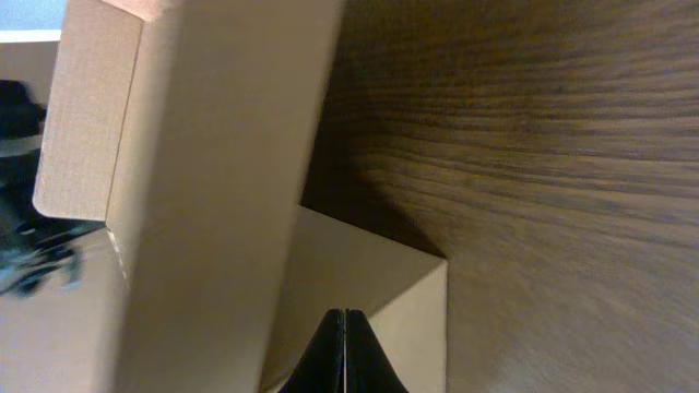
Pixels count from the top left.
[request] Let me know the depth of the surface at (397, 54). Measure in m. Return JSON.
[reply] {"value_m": 0.144}
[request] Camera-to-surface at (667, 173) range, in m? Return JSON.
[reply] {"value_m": 0.093}
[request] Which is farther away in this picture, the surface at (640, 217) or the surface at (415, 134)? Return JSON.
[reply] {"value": "surface at (415, 134)"}
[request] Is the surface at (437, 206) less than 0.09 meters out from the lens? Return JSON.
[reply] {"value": false}
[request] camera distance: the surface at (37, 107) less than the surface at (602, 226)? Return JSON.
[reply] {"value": false}
